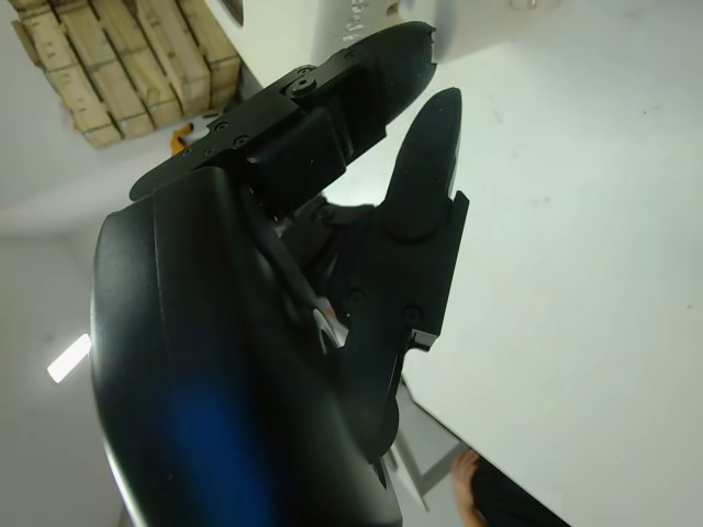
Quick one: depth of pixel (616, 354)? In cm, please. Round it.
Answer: Roughly 25 centimeters.
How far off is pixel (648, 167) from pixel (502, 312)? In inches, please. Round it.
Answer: About 8 inches, straight-line.
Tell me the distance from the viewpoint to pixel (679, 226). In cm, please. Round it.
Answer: Pixel (679, 226) sits about 18 centimeters away.
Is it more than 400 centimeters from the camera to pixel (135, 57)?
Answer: No
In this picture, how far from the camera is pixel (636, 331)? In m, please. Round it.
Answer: It's about 0.23 meters away.
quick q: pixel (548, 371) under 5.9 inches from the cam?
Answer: No
